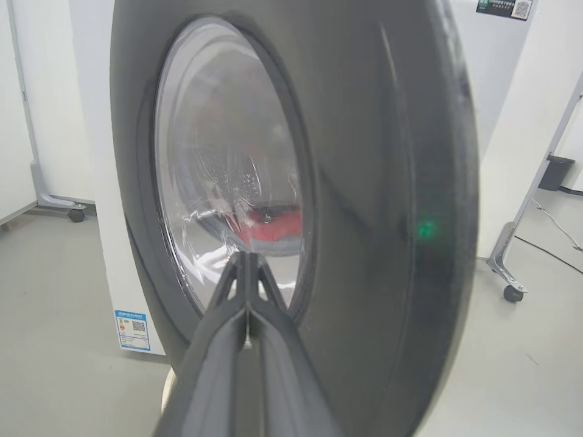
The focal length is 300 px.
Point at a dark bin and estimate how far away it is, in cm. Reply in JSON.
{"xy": [558, 167], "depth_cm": 244.5}
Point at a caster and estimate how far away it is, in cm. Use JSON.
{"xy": [512, 296], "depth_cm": 101.2}
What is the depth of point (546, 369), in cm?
74.9
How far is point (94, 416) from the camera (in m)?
0.545
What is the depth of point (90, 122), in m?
0.447
